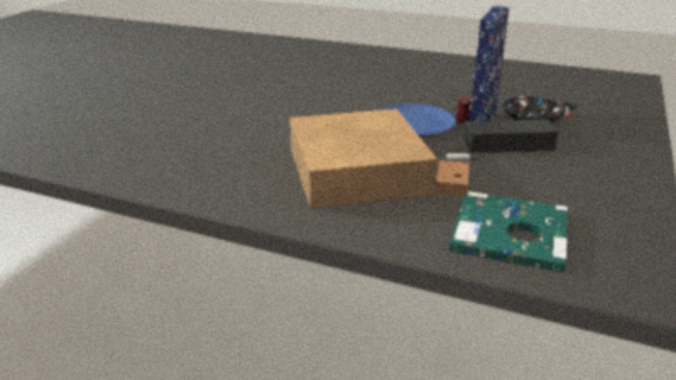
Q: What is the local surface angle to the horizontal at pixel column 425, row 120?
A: 2 deg
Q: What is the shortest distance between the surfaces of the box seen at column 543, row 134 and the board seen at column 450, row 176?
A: 7.2 cm
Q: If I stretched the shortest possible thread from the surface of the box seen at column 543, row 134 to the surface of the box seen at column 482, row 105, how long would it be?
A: 1.1 cm
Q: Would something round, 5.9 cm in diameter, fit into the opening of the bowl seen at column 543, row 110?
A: yes
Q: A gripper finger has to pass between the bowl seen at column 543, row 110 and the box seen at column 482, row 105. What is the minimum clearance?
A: 1.0 cm
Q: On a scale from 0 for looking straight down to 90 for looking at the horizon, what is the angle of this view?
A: 61 deg
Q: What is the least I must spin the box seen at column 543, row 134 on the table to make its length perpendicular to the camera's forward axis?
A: 3 deg
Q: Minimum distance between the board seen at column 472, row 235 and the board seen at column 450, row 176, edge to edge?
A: 0.9 cm
